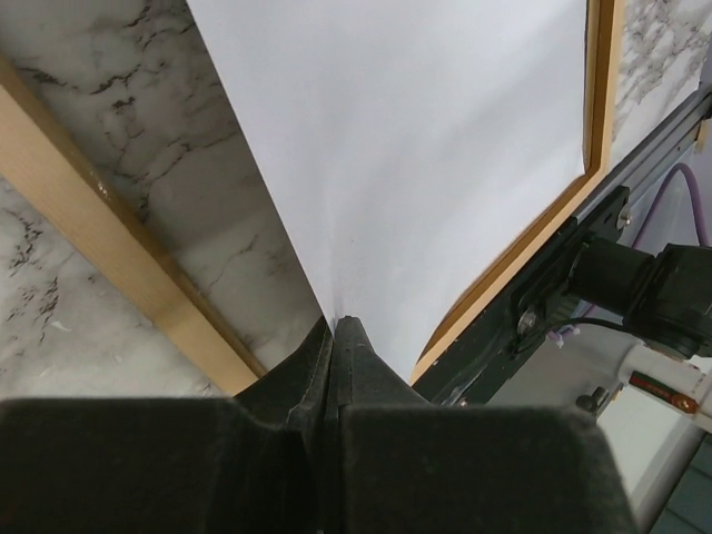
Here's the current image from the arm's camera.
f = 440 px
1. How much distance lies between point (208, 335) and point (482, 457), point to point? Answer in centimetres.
15.6
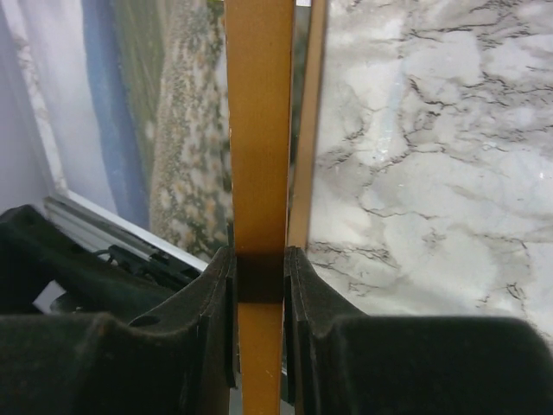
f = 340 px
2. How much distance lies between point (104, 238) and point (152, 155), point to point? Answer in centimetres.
22.5
